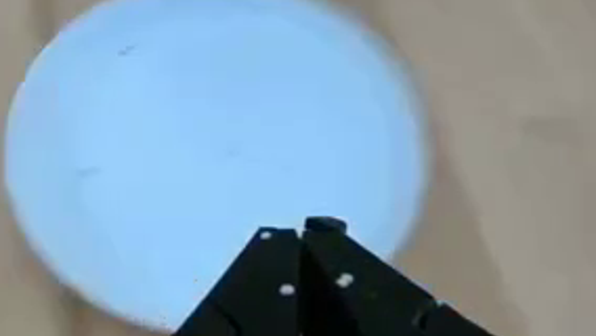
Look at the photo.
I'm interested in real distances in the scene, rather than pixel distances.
Checking: how far is the point at x=296, y=183 from the point at x=473, y=334? -> About 26.2 centimetres
How far does the point at x=231, y=145 lie from the point of view of this shot? -> About 34.0 centimetres
the depth at the point at x=586, y=324? -> About 32.3 centimetres
